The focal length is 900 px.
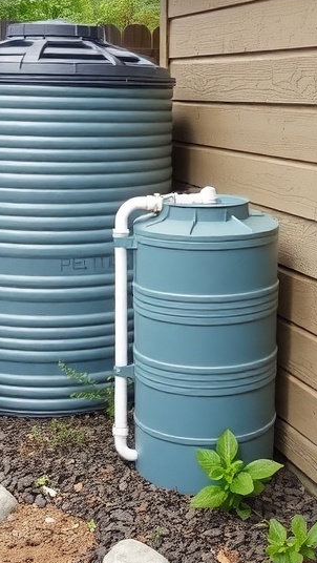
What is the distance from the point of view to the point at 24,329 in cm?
382

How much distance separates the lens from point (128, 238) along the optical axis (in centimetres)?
344

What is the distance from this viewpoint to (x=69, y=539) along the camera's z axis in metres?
3.00

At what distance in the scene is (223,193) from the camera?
4029mm

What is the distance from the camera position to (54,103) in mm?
3620

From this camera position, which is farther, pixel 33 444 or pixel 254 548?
pixel 33 444

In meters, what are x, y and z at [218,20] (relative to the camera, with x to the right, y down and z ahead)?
(0.27, -1.15, 3.94)

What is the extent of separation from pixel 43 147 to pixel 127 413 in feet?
3.75

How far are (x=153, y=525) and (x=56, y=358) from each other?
1.06 meters

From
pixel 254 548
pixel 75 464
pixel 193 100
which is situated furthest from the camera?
pixel 193 100

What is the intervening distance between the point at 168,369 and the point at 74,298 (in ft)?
2.61

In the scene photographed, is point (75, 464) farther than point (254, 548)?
Yes

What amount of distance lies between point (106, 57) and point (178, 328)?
1.35 m

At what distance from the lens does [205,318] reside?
3.07 m

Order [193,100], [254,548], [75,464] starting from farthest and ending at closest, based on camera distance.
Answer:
[193,100] → [75,464] → [254,548]

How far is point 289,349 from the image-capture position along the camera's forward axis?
3450 mm

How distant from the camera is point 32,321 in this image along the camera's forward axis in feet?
12.5

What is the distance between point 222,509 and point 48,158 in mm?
1569

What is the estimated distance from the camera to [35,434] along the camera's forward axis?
3.72 m

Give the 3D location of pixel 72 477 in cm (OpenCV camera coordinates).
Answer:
(-32, 74, 339)

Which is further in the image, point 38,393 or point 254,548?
point 38,393

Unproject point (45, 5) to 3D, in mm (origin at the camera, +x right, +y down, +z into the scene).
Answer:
(-1720, -4199, 13562)

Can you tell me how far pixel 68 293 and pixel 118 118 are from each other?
0.77 m
